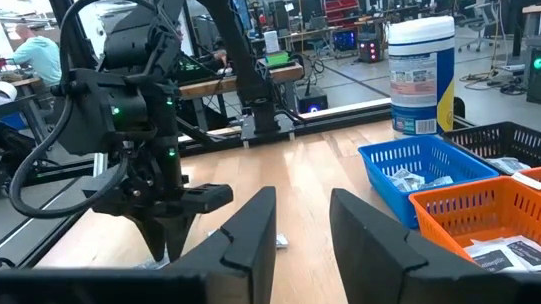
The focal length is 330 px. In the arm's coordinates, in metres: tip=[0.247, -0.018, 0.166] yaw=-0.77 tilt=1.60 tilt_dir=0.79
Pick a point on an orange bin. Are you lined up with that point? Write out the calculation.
Orange bin: pixel (488, 209)
Where the gripper would land if it went straight down: below the picture
Offset right in the picture ~ 0.207 m
Offset up in the picture ~ 0.226 m
Picture right, in the arm's axes = (cos(yaw), sin(yaw)) = (cos(-0.77), sin(-0.77)) = (0.718, -0.696)
Picture up, in the arm's axes = (-sin(yaw), cos(yaw)) = (0.696, 0.718)
Move = offset right * picture right + offset up * picture up = 0.207 * (0.718, -0.696) + 0.226 * (0.696, 0.718) = (0.306, 0.018) m
Goal = tip + move = (0.247, -0.018) + (0.306, 0.018) = (0.553, 0.000) m
Distance to move = sqrt(0.306**2 + 0.018**2) = 0.307 m
Lined up (within 0.02 m)? 0.307 >= 0.02, so no
